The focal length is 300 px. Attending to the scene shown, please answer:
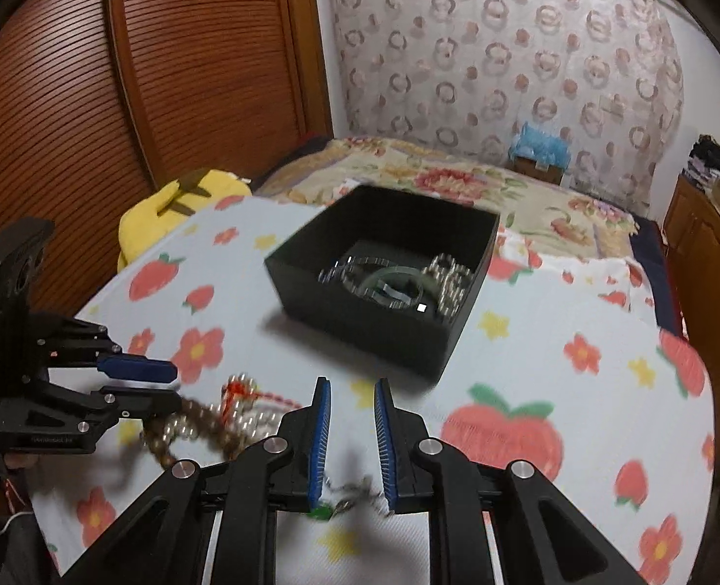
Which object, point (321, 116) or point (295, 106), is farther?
point (321, 116)

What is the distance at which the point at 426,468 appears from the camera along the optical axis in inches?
2.78

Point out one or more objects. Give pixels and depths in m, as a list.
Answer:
- shiny silver watch [382,282]: 0.226 m
- yellow plush toy [177,204]: 0.608 m

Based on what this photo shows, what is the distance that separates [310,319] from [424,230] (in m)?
0.12

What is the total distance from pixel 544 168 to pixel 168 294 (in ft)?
5.91

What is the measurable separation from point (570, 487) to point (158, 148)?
107.1cm

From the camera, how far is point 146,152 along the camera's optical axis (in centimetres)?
64.7

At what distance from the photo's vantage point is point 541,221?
83.7cm

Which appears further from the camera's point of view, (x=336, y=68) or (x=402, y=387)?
(x=336, y=68)

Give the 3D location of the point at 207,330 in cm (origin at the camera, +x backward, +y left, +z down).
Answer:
(-23.1, 12.9, 3.1)

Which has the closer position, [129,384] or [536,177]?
[129,384]

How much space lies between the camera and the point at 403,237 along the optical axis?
27.0 centimetres

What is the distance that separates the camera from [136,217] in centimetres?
52.0

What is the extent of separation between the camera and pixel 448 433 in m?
0.15

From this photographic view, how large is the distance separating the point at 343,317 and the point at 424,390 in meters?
0.07

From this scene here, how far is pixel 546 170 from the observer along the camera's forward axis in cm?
135.9

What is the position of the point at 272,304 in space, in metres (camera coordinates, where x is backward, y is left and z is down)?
(-0.244, 0.073, 0.010)

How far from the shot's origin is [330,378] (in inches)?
7.48
